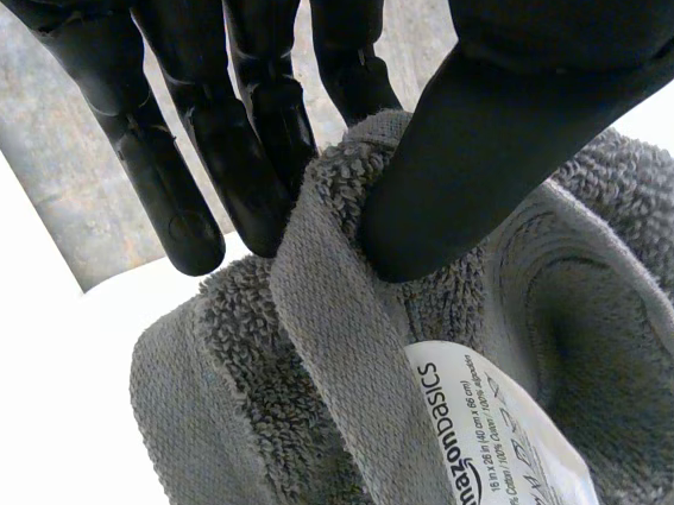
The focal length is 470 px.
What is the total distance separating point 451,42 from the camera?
69.5 centimetres

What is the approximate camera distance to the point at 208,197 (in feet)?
2.263

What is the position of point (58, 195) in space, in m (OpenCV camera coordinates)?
(-0.390, -0.080, 0.645)

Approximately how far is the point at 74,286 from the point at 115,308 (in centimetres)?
12.2

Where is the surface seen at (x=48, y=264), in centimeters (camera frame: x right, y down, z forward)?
(-39.0, 1.6, 61.8)

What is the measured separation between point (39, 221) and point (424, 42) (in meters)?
0.604

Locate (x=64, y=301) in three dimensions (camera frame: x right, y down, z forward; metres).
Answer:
(-0.368, 0.066, 0.620)

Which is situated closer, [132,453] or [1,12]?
[132,453]

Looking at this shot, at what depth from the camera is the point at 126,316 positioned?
1.814 feet

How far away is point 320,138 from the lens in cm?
69.9

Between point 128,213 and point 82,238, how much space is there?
76 millimetres

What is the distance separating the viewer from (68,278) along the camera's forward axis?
64.9 centimetres

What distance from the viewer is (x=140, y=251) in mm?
692

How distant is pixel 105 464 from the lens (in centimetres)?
35.9

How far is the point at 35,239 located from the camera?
0.614 meters

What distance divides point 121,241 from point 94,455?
0.383 m

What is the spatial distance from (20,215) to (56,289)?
0.106 meters

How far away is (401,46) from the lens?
2.232 ft

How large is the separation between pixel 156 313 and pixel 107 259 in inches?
8.07

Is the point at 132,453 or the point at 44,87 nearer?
the point at 132,453
